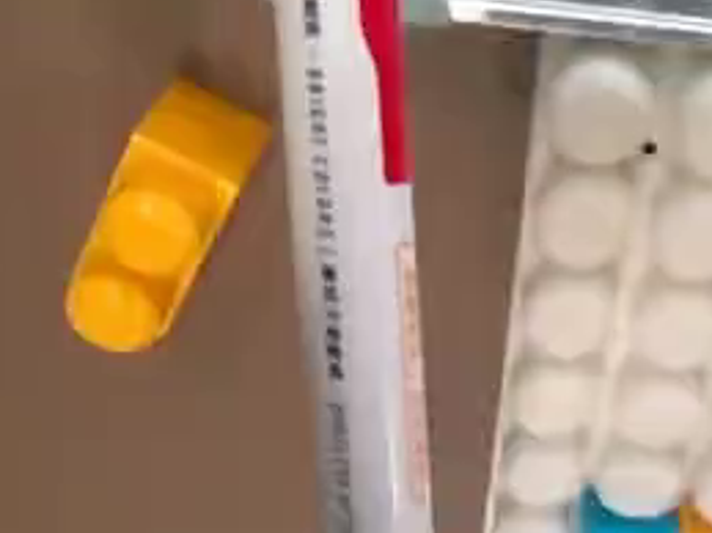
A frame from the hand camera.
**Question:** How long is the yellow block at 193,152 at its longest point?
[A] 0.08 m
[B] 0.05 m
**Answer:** [A]

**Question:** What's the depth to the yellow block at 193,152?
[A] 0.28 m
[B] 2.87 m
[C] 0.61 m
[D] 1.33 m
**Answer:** [A]

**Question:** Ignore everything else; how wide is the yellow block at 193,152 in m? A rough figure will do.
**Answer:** 0.03 m

